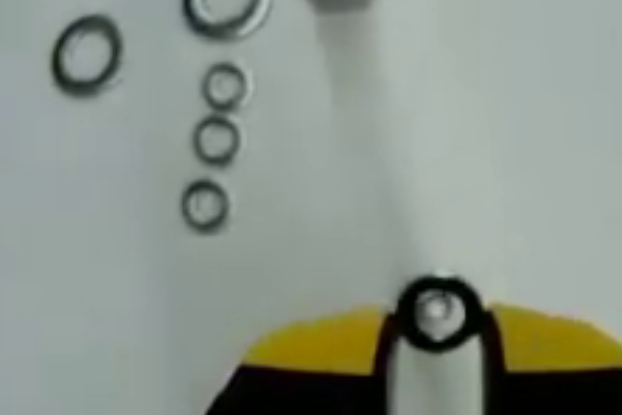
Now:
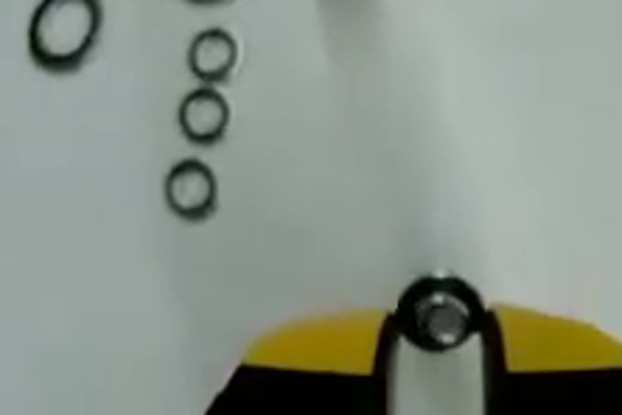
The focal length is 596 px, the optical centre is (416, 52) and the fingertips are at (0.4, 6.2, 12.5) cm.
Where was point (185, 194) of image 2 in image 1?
[200, 211]
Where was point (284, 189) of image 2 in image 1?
[291, 206]
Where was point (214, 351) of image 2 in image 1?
[215, 354]
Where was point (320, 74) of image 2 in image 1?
[324, 105]
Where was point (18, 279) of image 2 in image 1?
[38, 286]
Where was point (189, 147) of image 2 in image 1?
[202, 168]
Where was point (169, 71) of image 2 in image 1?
[184, 99]
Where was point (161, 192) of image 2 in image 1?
[176, 208]
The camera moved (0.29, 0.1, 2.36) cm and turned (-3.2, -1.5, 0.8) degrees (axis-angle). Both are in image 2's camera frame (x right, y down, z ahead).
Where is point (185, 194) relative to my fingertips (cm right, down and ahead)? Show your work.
In image 1: (200, 211)
Lens distortion: large, but it has little effect on this depth
Without the rotation = (200, 211) rotated by (3.2, 1.5, -0.8) degrees = (222, 177)
Shift in x = 222 - 185 = 37 px
Pixels from centre = 222 - 416 = -194 px
Depth = (focal length * move right - pixels from centre * move ahead) / shift = (596 * 0.29 - (-194) * 2.36) / 37 = (172.84 - (-457.84)) / 37 = 630.68 / 37 = 17.0 cm
Right of the camera ~ -7.1 cm
Down from the camera ~ 4.4 cm
Offset = (right, down, depth) - fingertips = (-7.1, 4.4, 17.0) - (0.4, 6.2, 12.5) = (-7.5, -1.8, 4.5) cm
Would closing now pinch that exact spot? no
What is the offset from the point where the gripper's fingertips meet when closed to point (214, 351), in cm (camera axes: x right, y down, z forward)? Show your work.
In image 1: (215, 354)
Lens distortion: large, but it has little effect on this depth
Without the rotation = (215, 354) rotated by (3.2, 1.5, -0.8) degrees = (241, 314)
Shift in y = 314 - 351 = -37 px
Pixels from centre = 314 - 52 = 262 px
Depth = (focal length * move down - pixels from centre * move ahead) / shift = (596 * 0.1 - 262 * 2.36) / (-37) = (59.6 - 618.32) / (-37) = -558.72 / (-37) = 15.1 cm
Right of the camera ~ -5.9 cm
Down from the camera ~ 8.8 cm
Offset = (right, down, depth) - fingertips = (-5.9, 8.8, 15.1) - (0.4, 6.2, 12.5) = (-6.3, 2.6, 2.6) cm
Would closing now pinch that exact spot? no
